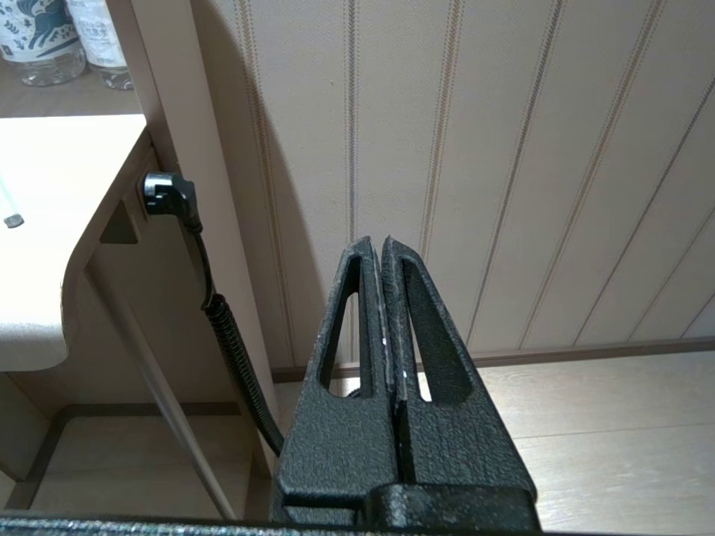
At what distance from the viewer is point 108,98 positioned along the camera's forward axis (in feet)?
1.539

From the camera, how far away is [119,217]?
1.272 ft

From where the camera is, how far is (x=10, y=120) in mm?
434

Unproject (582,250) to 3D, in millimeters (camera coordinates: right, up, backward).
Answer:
(512, 41, -1125)

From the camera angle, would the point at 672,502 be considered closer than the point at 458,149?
No

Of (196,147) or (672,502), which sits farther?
(672,502)

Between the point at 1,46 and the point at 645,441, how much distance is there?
1.652 meters

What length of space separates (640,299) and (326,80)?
3.541ft

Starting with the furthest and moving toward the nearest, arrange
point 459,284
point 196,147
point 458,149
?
point 459,284, point 458,149, point 196,147

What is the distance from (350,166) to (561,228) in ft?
1.647

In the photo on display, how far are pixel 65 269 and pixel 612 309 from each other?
1.386 m

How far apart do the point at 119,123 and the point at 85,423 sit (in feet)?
4.066

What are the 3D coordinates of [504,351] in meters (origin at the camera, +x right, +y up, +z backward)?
(0.444, -0.251, -1.488)

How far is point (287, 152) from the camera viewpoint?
806 mm

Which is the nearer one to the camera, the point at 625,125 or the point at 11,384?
the point at 625,125

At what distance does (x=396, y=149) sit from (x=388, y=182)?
2.95 inches

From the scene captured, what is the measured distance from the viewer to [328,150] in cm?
81.1

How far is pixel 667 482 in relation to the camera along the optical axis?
1316 millimetres

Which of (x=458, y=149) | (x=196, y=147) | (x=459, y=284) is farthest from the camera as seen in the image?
(x=459, y=284)

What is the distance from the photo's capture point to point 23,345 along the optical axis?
292 mm

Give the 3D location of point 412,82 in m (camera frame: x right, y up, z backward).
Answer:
(0.082, 0.280, -0.729)

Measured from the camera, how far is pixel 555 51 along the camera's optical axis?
716 millimetres

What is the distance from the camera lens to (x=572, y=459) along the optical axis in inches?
53.74
